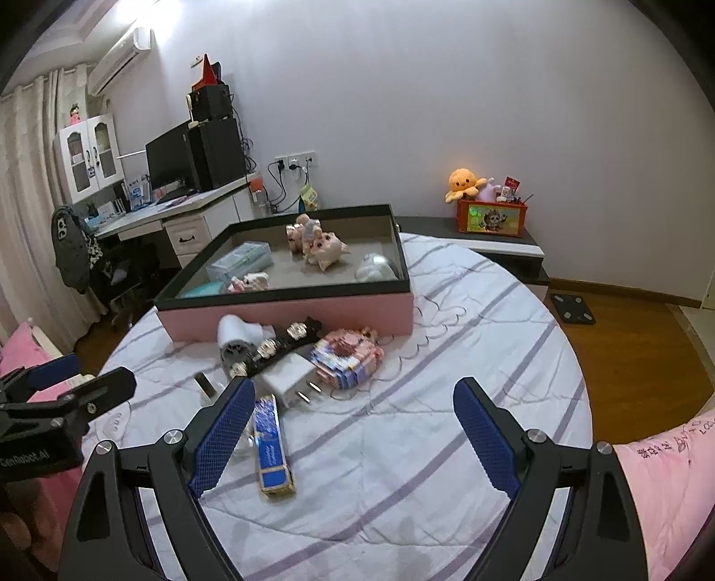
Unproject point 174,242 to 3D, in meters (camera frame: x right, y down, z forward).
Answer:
(-0.916, -0.331, 1.180)

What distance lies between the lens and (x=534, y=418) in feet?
0.528

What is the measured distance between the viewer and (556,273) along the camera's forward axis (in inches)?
52.45

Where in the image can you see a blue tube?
(270, 452)

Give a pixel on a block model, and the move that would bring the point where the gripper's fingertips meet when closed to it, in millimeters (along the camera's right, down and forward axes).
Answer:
[348, 355], offset (-4, 4, 96)

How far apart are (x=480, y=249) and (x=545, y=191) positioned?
2.042ft

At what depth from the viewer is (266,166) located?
1395 millimetres

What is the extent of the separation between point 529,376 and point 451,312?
0.106 metres

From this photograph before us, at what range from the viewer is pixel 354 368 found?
0.687ft

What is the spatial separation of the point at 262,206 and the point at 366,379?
145.4 cm

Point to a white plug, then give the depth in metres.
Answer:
(290, 377), 0.209 metres

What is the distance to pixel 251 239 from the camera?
0.448 meters

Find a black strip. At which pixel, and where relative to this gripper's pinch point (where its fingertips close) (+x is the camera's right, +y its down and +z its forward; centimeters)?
(279, 345), offset (-6.1, -0.5, 9.0)

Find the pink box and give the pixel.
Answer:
[285,320]

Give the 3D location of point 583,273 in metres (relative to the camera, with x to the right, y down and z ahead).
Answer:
(1.451, -0.206, 1.265)

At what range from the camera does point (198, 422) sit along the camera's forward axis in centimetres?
7.6

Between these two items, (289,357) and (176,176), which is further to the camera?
(176,176)

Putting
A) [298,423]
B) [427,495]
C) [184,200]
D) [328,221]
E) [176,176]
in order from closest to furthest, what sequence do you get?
[427,495]
[298,423]
[328,221]
[184,200]
[176,176]

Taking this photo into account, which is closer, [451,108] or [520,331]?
[520,331]

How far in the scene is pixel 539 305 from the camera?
26.4 cm

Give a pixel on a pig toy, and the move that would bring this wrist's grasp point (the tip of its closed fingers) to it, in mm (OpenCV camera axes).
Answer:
(326,244), offset (-35, -118, 228)

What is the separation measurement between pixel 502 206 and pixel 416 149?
1.664 ft

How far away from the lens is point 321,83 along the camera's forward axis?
1054mm
